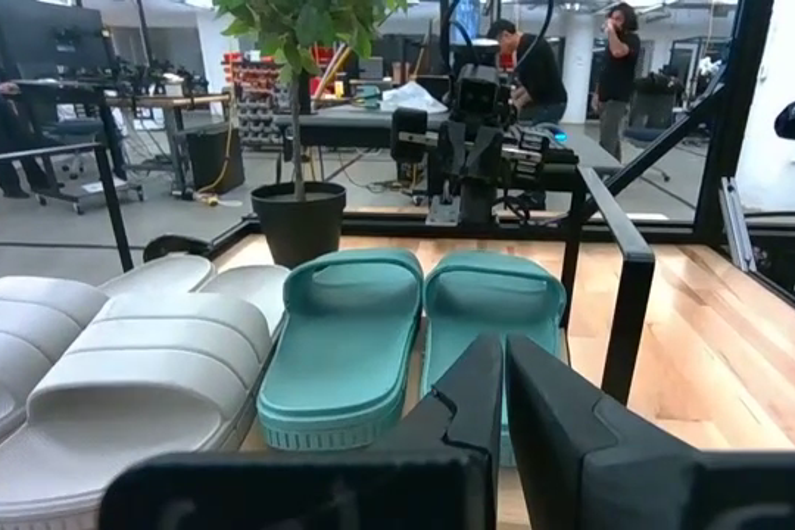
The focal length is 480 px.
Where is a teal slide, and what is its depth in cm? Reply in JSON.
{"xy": [492, 292], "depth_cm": 35.0}
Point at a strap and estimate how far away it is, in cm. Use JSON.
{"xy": [181, 374], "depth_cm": 26.3}
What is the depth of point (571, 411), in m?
0.068
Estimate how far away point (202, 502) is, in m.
0.035
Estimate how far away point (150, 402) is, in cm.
27.2
